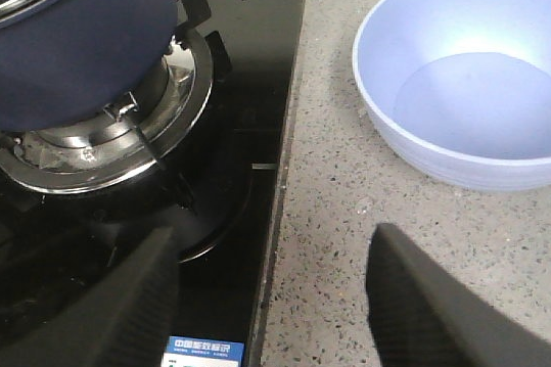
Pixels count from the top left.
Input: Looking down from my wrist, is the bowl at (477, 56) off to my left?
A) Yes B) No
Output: B)
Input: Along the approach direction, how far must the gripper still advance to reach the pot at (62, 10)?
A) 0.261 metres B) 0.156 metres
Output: B)
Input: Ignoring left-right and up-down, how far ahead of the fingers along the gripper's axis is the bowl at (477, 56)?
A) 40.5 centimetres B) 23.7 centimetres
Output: B)
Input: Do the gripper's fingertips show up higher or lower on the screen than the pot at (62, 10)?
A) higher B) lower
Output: B)
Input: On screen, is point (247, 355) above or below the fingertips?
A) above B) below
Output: B)
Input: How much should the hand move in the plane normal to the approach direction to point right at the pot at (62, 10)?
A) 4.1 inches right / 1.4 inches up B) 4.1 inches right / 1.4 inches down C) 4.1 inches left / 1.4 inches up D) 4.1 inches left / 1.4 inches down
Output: C)
